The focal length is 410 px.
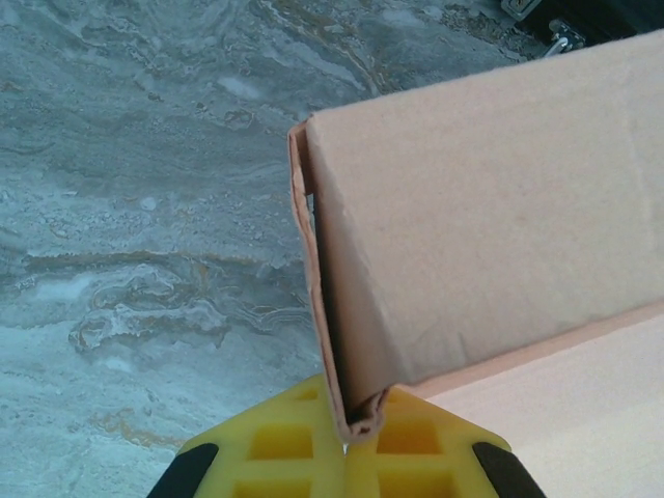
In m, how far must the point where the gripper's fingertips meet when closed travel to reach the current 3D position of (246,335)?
0.219

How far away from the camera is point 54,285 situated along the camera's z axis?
28.0 cm

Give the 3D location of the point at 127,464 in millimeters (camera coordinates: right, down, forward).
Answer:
(-143, 146, 275)

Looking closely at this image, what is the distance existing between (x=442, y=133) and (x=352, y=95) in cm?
30.3

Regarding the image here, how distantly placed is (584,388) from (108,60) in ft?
1.188

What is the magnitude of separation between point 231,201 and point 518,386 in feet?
0.773

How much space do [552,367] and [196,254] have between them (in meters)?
0.241

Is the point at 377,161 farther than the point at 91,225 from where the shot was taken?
No

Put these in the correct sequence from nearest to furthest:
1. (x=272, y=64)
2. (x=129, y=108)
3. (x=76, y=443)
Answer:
1. (x=76, y=443)
2. (x=129, y=108)
3. (x=272, y=64)

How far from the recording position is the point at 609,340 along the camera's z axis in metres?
0.147

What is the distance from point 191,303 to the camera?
0.967 ft

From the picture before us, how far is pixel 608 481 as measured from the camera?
6.13 inches

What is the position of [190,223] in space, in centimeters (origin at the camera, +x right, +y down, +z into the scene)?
(-10.9, -1.9, 30.1)

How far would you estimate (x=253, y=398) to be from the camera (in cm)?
29.4

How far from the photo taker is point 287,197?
0.316 m

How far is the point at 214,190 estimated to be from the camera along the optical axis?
0.307m

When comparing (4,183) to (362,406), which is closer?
(362,406)

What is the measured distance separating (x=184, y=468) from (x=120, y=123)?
12.06 inches

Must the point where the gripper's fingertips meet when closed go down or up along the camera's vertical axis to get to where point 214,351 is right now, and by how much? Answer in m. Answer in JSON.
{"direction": "down", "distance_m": 0.038}

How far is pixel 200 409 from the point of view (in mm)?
287

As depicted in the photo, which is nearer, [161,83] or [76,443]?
[76,443]

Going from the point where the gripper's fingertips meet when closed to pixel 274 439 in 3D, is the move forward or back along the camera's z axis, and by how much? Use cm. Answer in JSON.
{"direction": "back", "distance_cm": 2.2}

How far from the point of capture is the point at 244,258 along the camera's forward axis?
1.001 ft

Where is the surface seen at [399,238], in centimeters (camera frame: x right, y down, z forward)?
(0.8, -0.1, 5.0)

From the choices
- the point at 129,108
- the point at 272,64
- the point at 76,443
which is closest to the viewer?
the point at 76,443

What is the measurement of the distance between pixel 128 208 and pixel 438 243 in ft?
0.973

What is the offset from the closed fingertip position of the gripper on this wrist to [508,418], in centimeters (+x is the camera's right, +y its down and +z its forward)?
(5.9, 2.5, 4.9)
